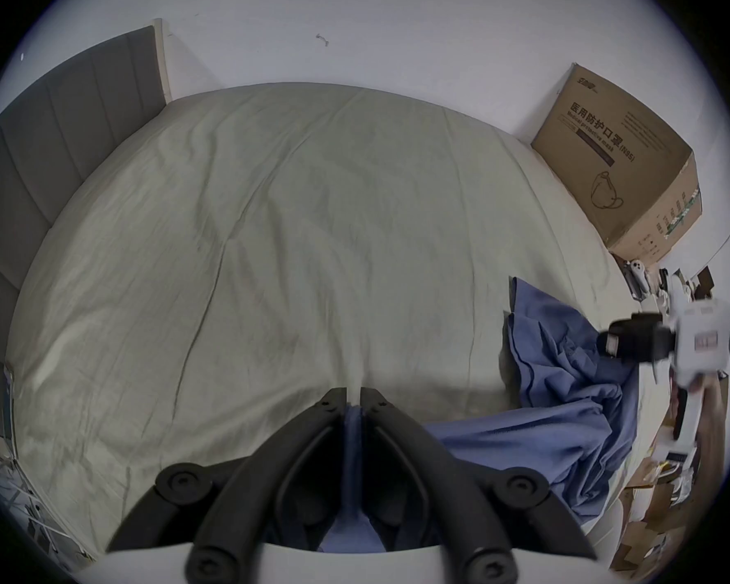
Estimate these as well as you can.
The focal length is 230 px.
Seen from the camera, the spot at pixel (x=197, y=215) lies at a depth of 22 cm.
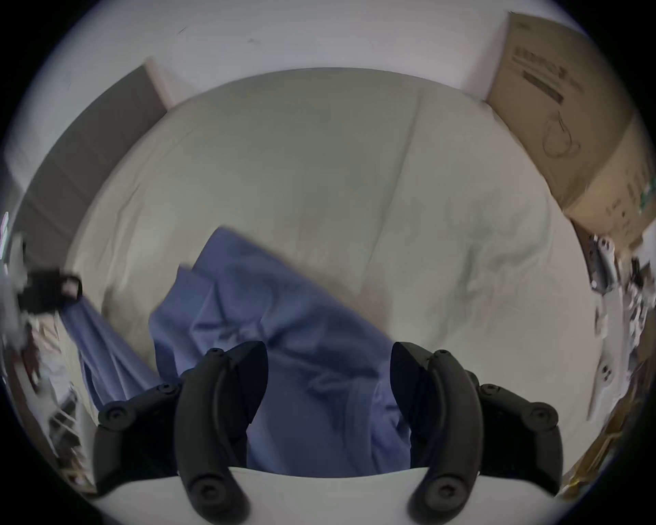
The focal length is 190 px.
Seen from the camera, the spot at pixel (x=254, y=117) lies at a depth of 29 cm.
